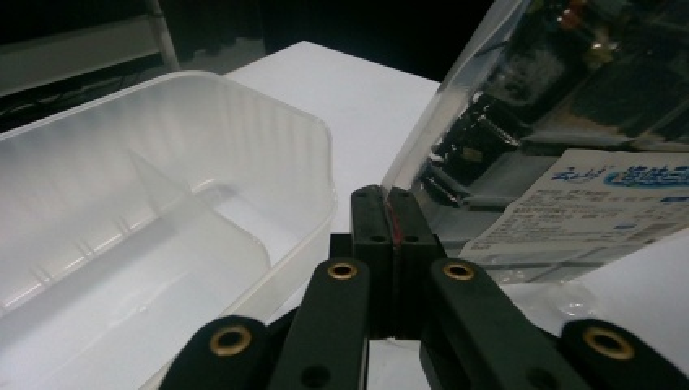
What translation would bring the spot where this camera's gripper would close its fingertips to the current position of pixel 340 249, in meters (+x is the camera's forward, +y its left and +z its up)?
(-0.024, 0.011, -0.007)

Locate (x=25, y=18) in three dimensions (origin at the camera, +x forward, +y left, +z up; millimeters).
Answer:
(1157, 1048, 580)

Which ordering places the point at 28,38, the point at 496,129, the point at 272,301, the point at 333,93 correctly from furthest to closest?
the point at 28,38 > the point at 333,93 > the point at 272,301 > the point at 496,129

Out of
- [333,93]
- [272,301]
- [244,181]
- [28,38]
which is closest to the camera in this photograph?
[272,301]

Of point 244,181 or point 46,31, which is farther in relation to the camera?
point 46,31

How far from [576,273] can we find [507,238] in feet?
0.320

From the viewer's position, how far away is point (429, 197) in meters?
0.104

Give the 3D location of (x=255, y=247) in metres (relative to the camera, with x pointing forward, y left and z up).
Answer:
(0.183, 0.045, -0.028)

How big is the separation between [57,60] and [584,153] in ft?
5.447

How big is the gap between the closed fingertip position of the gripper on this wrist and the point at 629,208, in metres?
0.090

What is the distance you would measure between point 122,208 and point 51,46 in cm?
141.8

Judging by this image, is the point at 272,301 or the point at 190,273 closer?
the point at 272,301

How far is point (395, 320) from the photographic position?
0.081m

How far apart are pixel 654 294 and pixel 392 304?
0.245 m

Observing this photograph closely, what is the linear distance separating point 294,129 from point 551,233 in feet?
0.471

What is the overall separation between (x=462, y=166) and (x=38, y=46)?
162.1 centimetres

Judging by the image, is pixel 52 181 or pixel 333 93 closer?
pixel 52 181

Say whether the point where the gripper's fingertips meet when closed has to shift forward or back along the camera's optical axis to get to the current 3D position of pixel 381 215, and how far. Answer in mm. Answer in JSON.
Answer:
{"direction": "back", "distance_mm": 18}

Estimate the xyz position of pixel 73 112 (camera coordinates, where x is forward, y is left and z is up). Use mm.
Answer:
(200, 155, 47)

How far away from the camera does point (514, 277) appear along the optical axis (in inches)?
7.52

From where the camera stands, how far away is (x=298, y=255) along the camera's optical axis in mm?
189

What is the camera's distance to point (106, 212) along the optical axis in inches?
9.13

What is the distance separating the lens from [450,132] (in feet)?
0.297

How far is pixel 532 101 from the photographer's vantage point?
9.1cm

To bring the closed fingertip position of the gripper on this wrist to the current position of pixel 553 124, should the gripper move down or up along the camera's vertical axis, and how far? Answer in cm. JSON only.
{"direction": "up", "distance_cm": 2.6}

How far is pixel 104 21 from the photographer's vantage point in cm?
130.1

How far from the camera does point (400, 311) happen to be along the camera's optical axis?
81 millimetres
